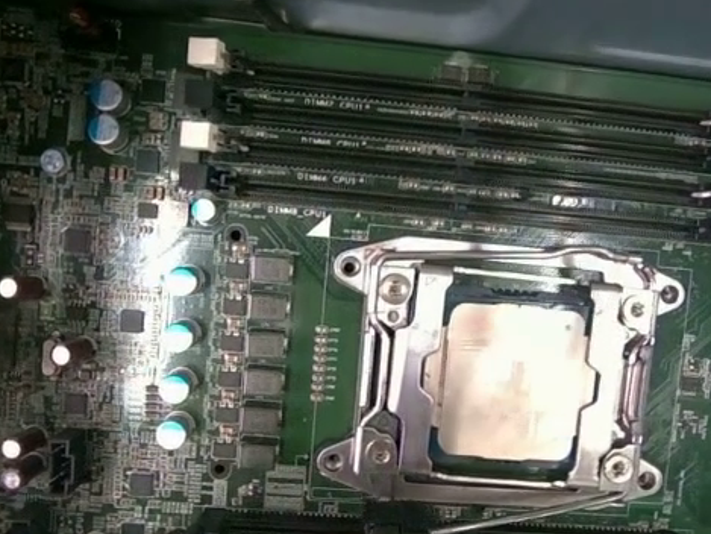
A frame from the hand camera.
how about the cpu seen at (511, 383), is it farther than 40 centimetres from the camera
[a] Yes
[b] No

[b] No

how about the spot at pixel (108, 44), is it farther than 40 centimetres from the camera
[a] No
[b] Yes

[a] No

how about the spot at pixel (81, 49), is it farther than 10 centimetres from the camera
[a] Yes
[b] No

[a] Yes

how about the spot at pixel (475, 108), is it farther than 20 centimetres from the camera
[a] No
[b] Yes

[a] No

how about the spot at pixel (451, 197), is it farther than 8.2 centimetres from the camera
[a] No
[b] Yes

[b] Yes

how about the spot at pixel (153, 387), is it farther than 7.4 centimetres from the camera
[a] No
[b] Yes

[b] Yes

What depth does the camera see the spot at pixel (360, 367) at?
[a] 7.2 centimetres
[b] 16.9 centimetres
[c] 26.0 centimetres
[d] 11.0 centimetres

[b] 16.9 centimetres

